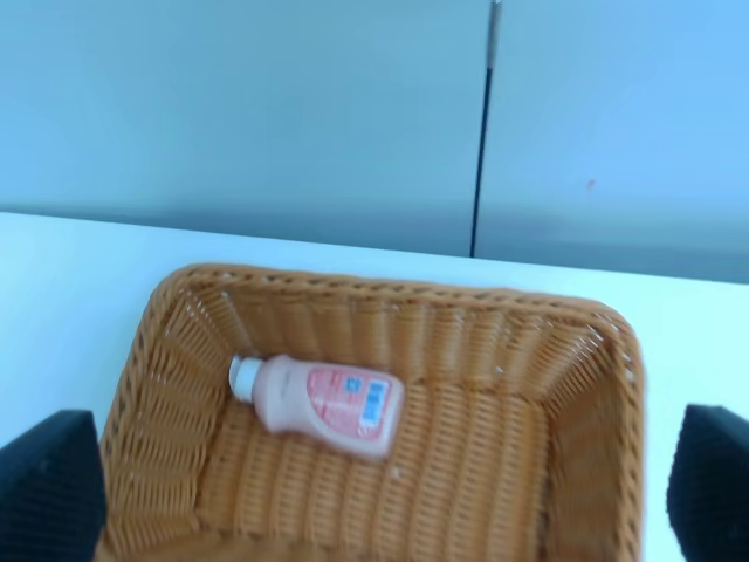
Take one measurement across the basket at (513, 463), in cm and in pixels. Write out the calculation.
True span ≈ 29.6 cm
Opposite edges: (110, 413), (643, 413)
Span in pixels = 643 - 110 = 533 px
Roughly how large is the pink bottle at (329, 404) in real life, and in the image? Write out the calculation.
True span ≈ 11.2 cm
Opposite edges: (230, 382), (398, 420)
Span in pixels = √((398 - 230)² + (420 - 382)²) = 172 px
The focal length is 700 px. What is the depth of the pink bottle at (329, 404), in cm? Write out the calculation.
Distance from the camera = focal length × true span / span in pixels = 700 × 11.2 / 172 = 45.6 cm
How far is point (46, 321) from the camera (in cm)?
54.0
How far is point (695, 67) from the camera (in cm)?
35.7
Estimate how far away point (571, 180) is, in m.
0.463
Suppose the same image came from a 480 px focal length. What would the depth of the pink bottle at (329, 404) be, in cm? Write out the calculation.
Distance from the camera = focal length × true span / span in pixels = 480 × 11.2 / 172 = 31.3 cm
